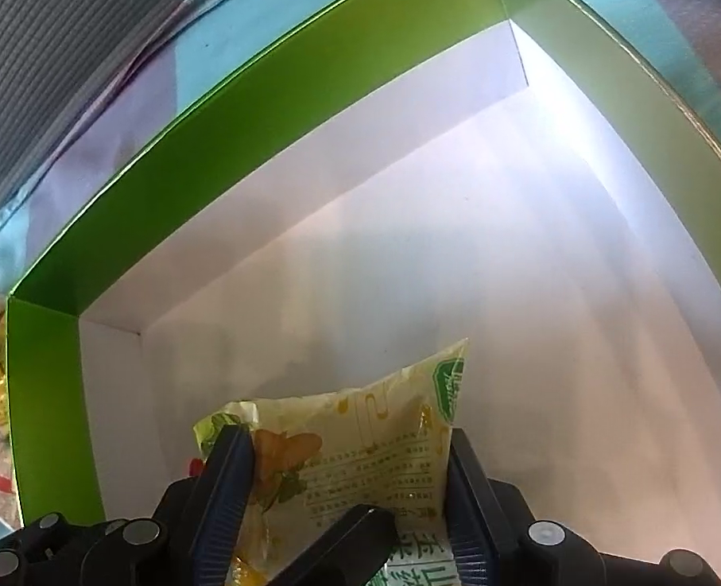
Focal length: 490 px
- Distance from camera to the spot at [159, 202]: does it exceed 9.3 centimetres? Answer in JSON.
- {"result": true}
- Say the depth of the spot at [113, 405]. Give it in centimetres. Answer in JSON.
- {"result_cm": 17.4}
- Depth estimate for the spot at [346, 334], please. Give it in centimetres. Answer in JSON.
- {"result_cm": 15.9}
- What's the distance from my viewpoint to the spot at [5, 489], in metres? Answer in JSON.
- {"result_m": 0.205}
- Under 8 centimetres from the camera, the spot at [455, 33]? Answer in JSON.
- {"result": false}
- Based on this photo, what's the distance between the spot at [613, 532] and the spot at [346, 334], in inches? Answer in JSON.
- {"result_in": 4.1}
